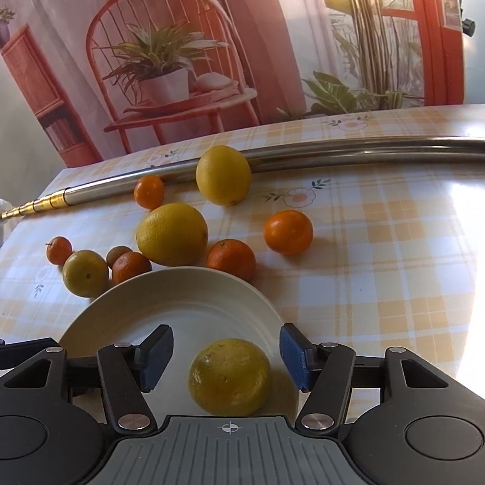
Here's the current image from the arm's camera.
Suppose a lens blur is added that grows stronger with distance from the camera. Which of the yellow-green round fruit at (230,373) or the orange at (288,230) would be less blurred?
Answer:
the yellow-green round fruit
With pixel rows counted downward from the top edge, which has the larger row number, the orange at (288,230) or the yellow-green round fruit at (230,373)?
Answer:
the yellow-green round fruit
